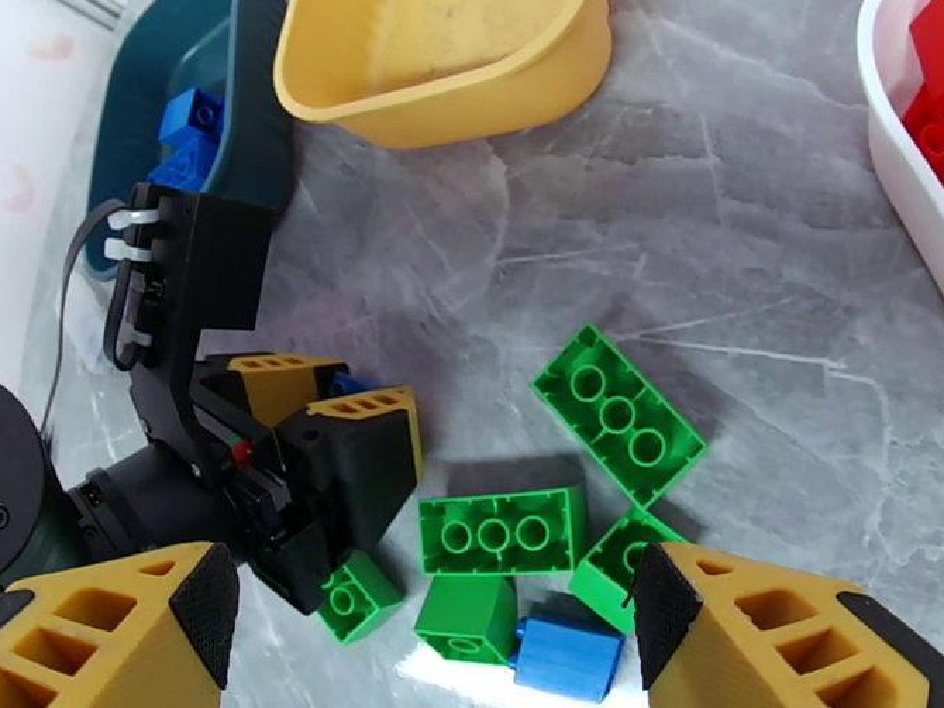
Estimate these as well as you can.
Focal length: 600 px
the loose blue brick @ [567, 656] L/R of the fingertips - right
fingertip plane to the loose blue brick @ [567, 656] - 1.7 in
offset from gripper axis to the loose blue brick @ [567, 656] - 1.9 in right, 4.9 in down
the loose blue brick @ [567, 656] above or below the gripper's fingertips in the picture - below
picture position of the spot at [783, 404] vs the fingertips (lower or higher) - higher
